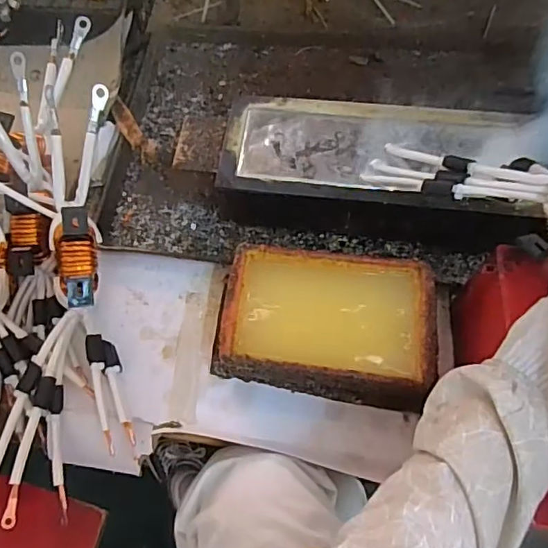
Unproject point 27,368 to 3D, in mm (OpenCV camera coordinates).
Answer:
(-255, 97, 540)

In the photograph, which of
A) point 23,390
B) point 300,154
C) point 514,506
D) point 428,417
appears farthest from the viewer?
point 300,154

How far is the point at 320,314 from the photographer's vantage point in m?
0.547

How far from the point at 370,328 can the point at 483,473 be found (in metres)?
0.192

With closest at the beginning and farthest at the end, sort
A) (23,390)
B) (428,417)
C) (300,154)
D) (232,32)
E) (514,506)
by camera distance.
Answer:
(514,506), (428,417), (23,390), (300,154), (232,32)

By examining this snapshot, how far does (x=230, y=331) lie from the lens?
1.733 ft

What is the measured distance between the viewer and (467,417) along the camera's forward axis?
0.407 metres

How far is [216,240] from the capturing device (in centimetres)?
64.5

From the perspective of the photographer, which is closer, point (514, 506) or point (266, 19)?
point (514, 506)

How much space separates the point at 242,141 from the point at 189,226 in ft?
0.399

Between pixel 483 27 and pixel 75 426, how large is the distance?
0.794m

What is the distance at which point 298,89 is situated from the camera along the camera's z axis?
0.771 meters

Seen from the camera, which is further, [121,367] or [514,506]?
[121,367]

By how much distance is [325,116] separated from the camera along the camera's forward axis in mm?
639

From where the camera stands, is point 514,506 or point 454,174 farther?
point 454,174

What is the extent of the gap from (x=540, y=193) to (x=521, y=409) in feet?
0.644

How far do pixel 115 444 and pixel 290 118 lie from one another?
0.406 m

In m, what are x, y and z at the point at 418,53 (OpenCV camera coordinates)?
(0.201, -0.314, 0.797)

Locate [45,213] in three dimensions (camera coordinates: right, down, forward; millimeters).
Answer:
(-256, -67, 584)

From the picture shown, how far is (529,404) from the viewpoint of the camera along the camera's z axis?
15.56 inches

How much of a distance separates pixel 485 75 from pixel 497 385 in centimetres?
52.2

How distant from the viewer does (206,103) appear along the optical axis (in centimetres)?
75.5

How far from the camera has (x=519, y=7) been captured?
86.5cm
